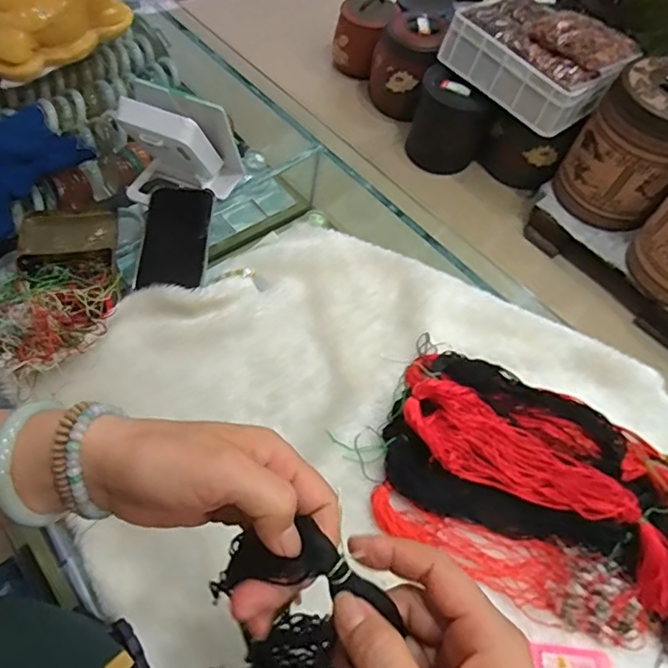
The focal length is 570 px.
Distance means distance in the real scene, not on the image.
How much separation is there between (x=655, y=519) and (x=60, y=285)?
1.995 ft

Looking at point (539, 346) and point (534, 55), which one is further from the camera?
point (534, 55)

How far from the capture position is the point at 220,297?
624mm

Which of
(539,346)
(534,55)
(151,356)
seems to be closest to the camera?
(151,356)

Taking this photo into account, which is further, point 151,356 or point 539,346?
point 539,346

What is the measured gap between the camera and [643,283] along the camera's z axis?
1731mm

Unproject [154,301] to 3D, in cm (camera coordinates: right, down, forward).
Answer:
(-19.7, -3.6, 60.3)

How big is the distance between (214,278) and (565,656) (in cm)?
47.3

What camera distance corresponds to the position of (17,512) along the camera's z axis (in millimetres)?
288

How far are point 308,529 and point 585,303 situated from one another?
5.716ft

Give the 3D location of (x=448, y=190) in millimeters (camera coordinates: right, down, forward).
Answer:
(401, -528, 2101)

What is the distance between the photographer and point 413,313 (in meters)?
0.644

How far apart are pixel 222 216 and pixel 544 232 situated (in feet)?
4.499

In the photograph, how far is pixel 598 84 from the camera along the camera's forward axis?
163.5 cm

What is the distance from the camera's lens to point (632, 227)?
1.796 meters

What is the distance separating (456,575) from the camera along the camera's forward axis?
27.6cm

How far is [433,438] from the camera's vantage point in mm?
546

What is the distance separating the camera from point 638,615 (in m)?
0.523

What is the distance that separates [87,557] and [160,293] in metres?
0.264

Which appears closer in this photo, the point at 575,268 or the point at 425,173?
the point at 575,268

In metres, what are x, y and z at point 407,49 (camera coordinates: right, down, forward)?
(0.251, -1.018, 2.001)

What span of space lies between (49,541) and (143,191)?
432 mm

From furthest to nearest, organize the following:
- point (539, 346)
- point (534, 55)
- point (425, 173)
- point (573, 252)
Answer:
1. point (425, 173)
2. point (573, 252)
3. point (534, 55)
4. point (539, 346)
